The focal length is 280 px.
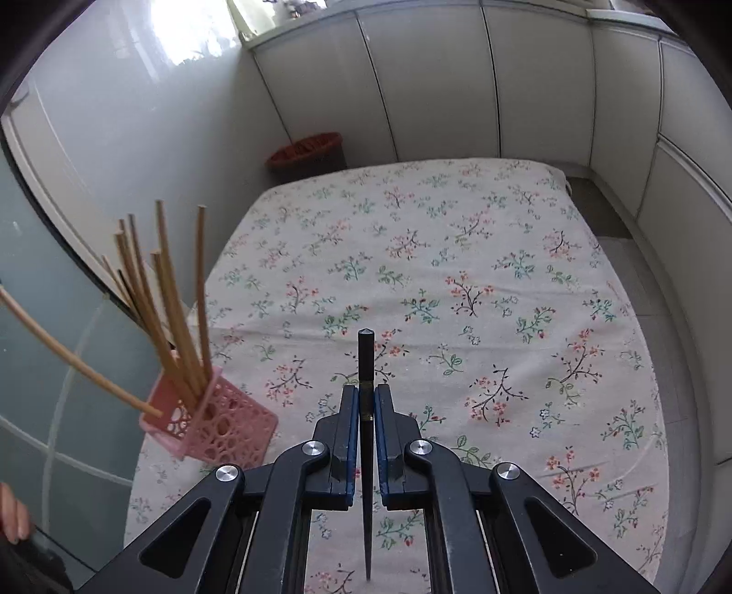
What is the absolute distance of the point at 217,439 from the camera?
7.20 inches

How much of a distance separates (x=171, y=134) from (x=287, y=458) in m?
0.75

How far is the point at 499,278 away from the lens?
281mm

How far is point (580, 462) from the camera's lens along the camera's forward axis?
15.8 cm

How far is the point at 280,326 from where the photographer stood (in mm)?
322

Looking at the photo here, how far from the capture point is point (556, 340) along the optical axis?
22.4cm

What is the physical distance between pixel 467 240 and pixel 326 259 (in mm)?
184

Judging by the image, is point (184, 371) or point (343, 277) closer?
point (184, 371)

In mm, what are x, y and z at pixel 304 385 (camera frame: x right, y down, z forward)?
(-63, 64, 273)

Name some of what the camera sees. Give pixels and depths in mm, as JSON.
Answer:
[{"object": "bench", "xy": [457, 256], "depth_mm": 315}, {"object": "single dark chopstick", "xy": [366, 360], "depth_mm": 111}]

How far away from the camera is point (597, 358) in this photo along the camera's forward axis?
20.0 centimetres

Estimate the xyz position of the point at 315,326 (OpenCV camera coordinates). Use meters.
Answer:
(-0.057, 0.006, 0.309)

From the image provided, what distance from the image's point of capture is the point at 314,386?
26.9cm

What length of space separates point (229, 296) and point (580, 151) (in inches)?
48.65

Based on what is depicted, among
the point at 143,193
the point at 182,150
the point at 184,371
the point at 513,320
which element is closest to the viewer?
the point at 184,371

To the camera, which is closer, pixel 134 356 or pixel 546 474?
pixel 546 474

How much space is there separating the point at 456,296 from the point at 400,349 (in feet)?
0.27

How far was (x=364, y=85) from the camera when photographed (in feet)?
2.32
